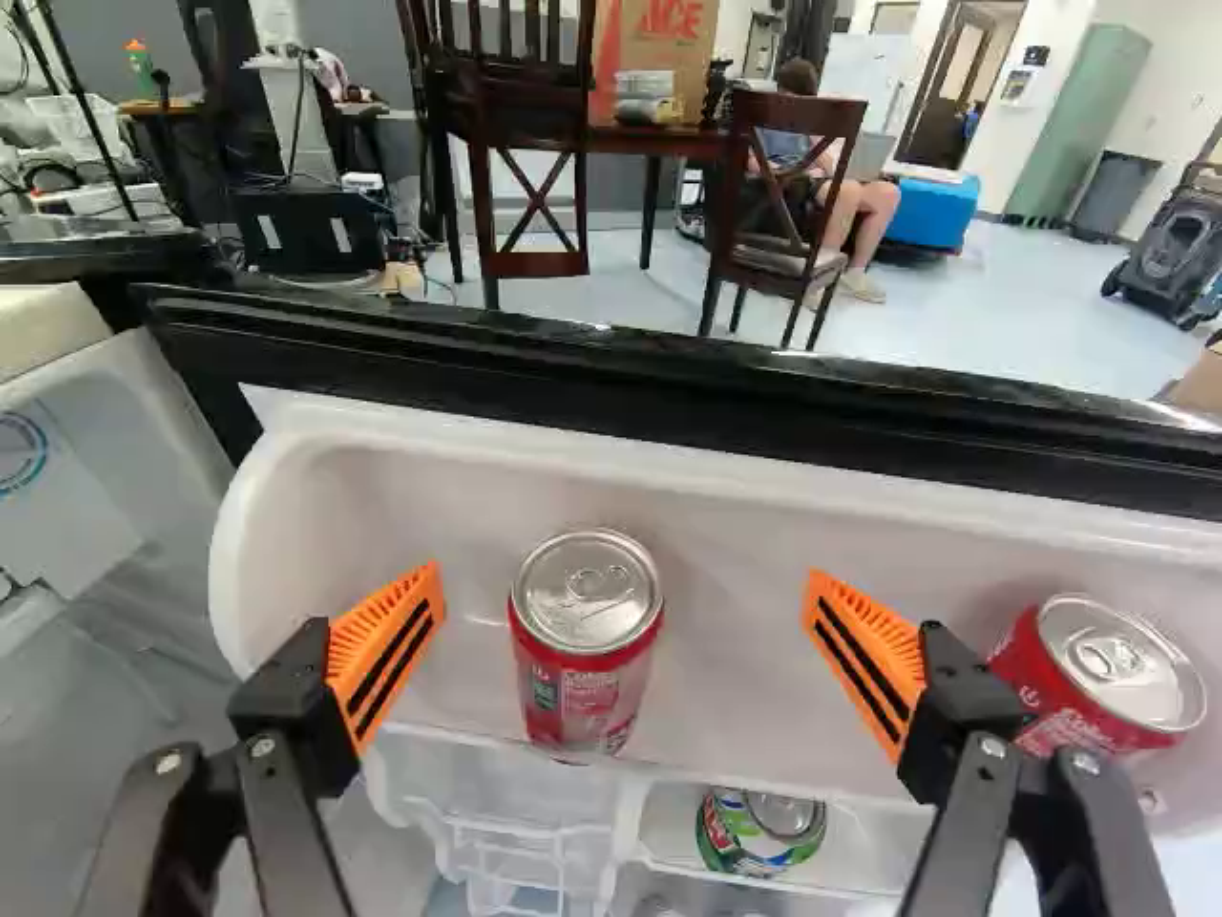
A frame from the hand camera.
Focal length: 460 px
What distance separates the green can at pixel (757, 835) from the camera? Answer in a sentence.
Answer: I'd estimate 266mm.
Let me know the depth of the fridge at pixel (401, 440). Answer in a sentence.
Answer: The depth is 159mm.
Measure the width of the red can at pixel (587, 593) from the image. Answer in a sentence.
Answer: I'd put it at 47mm.
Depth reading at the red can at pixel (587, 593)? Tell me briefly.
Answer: Estimated at 161mm.
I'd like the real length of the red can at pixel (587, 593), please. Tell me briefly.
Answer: Around 92mm, longest side.
